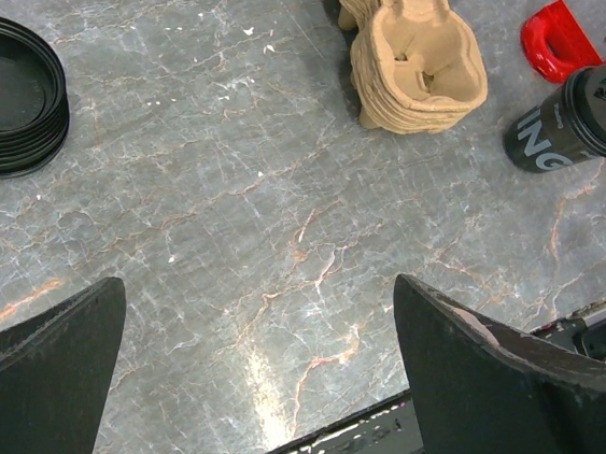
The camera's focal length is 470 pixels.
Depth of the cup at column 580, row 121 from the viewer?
I'd say 434 mm.
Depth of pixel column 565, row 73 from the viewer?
I'd say 582 mm.
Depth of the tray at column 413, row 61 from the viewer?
I'd say 451 mm.
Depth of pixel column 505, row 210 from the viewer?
I'd say 504 mm.
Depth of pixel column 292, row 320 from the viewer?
I'd say 381 mm.
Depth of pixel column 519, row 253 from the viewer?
I'd say 497 mm.
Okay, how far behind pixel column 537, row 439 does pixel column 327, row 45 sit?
391 mm more distance.
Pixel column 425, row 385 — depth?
Depth: 123 mm.
